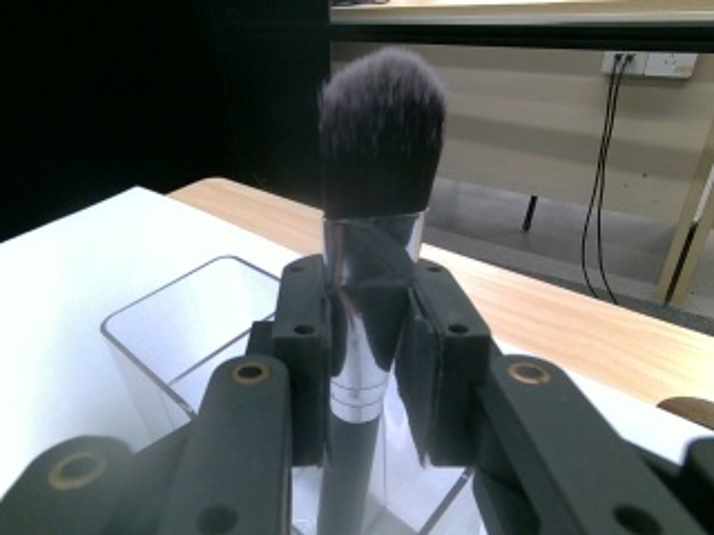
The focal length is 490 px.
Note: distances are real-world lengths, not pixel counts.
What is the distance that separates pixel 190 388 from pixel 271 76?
49.84 inches

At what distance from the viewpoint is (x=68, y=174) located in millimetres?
1123

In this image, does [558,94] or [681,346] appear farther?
[558,94]

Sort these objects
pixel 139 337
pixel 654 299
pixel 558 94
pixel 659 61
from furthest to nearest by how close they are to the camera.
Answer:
pixel 654 299 > pixel 558 94 > pixel 659 61 > pixel 139 337

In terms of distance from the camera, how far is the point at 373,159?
0.08 meters

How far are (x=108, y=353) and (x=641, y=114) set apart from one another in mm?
1278

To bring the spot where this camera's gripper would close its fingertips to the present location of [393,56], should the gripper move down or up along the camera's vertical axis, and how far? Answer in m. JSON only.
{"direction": "up", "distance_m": 0.036}

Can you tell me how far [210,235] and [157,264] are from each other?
5.6 cm

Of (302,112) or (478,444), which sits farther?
(302,112)

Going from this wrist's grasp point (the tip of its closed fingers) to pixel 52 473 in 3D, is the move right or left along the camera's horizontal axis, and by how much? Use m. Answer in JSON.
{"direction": "left", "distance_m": 0.035}

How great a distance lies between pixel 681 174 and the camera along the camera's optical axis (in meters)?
1.21

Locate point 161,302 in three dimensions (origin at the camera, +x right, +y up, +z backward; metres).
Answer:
(-0.077, -0.014, -0.185)

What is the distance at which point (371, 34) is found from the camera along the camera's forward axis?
1089mm

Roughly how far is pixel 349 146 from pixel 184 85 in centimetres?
141.8

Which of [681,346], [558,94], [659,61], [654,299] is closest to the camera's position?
[681,346]

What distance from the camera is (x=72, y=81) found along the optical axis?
1.08 m

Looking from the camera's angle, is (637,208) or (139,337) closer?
(139,337)

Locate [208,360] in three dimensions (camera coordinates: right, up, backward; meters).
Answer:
(-0.049, -0.031, -0.158)

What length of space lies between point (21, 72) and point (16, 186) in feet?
0.82

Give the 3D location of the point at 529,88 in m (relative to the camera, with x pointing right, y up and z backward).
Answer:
(0.448, 0.469, -1.294)

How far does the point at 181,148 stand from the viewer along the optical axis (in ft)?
4.45

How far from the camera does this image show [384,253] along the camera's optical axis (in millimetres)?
84

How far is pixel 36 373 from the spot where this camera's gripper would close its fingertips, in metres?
0.28

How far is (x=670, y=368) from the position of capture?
301mm

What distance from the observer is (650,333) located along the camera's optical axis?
12.95 inches

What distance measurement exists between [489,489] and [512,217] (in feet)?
6.20

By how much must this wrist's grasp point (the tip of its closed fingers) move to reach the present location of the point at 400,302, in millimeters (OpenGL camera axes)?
(8, 0, 23)
